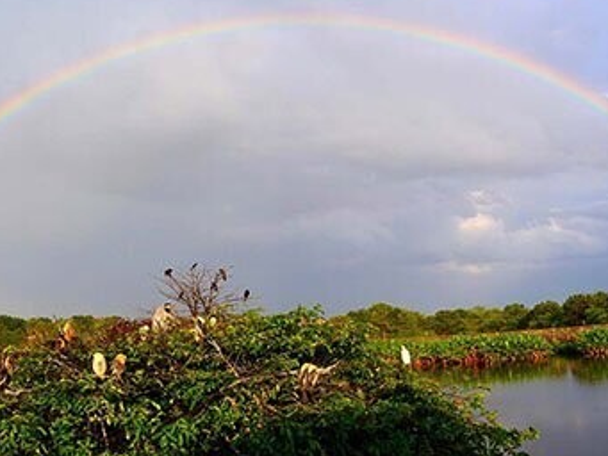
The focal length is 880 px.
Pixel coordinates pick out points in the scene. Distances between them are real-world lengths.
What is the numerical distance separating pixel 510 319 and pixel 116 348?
47.5 m

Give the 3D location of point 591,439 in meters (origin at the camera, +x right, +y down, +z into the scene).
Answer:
(5.53, 4.08, 17.14)

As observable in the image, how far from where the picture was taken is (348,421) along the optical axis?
4897 millimetres

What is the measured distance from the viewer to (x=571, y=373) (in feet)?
102

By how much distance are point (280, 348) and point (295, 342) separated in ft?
0.35

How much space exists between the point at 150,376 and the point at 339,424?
1.17 m

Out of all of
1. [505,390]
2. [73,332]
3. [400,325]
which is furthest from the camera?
[400,325]

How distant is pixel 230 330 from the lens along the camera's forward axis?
5.78 metres

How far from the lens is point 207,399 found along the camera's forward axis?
5021mm

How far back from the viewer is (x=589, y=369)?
32.2 meters

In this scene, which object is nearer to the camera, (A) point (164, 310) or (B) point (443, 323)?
(A) point (164, 310)

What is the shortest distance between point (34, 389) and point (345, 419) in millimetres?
1843

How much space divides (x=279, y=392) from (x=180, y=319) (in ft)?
3.80

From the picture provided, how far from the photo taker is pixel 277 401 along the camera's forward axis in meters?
5.13

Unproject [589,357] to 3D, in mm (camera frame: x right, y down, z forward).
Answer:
(12093, 5496, 37789)

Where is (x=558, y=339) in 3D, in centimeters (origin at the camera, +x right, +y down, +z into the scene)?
(1129, 495, 3946)

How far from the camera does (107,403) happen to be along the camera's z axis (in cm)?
481

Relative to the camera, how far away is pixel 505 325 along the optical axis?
50.4 metres

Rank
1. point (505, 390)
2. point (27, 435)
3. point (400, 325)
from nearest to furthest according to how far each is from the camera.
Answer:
1. point (27, 435)
2. point (505, 390)
3. point (400, 325)

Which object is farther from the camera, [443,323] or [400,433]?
[443,323]

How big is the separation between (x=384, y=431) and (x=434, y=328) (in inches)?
1744

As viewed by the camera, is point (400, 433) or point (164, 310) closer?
point (400, 433)

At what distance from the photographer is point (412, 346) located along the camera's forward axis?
112 ft
